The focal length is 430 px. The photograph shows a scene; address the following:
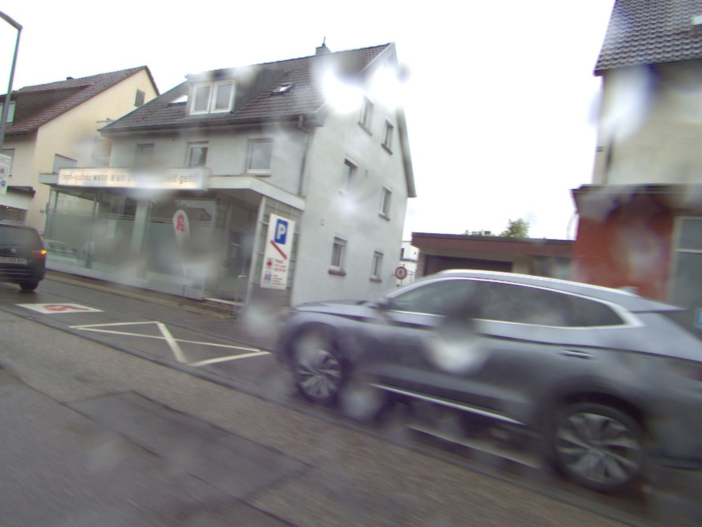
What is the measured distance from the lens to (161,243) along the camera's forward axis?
13077 millimetres

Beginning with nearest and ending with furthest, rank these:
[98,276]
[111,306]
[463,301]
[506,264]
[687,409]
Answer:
[687,409]
[463,301]
[111,306]
[506,264]
[98,276]

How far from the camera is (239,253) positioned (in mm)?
13753

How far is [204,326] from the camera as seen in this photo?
8905 millimetres

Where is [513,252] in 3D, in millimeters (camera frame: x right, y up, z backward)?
(4159, 263, -11368)

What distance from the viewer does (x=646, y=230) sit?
7516 millimetres

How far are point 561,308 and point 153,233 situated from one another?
1224cm

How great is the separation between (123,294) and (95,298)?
5.05 feet

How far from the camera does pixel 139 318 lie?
29.4 feet

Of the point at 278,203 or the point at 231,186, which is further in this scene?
the point at 278,203

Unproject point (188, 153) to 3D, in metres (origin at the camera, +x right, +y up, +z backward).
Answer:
(-6.12, 3.94, -16.02)

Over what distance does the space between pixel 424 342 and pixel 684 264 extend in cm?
549

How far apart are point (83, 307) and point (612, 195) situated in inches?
420

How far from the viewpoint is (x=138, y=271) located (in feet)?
43.4

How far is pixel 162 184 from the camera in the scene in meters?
12.3

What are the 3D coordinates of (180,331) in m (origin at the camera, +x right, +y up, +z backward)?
(-3.26, -1.25, -8.05)

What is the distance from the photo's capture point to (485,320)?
13.7 feet

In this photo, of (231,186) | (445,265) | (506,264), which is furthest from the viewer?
(445,265)

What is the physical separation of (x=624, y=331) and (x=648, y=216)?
4.80 meters

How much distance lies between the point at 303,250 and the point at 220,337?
5.85 m

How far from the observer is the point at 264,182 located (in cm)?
1152

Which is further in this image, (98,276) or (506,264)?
(98,276)

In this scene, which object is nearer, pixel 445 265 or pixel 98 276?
pixel 445 265
